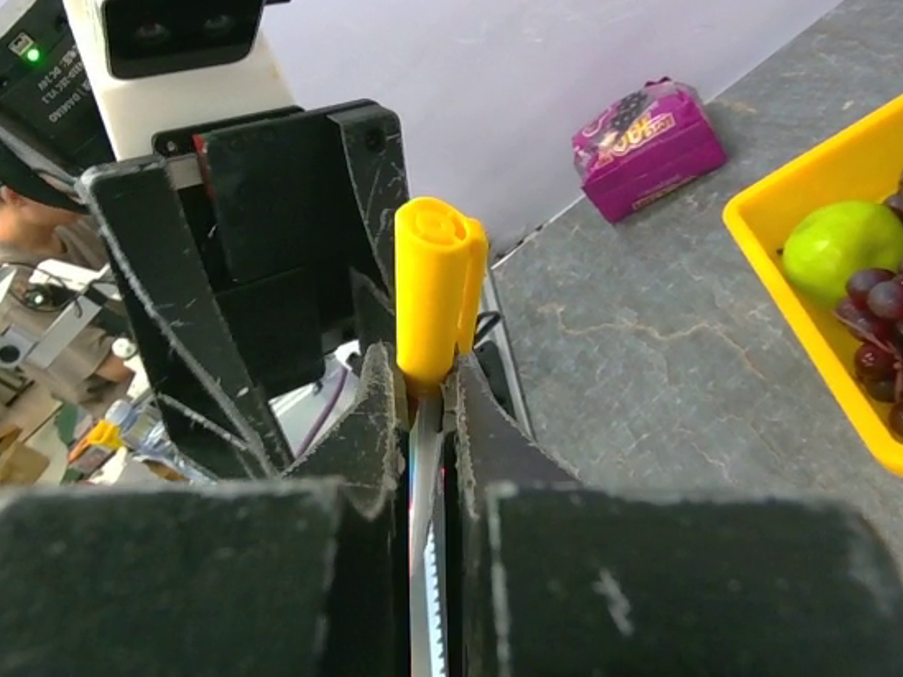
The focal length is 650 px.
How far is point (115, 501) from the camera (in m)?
0.034
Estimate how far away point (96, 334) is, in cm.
142.5
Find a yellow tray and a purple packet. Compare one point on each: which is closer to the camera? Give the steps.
Yellow tray: at (856, 166), depth ≈ 45.1 cm
Purple packet: at (650, 143), depth ≈ 60.2 cm
Comparison: 45.1 < 60.2
Answer: yellow tray
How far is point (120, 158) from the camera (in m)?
0.191
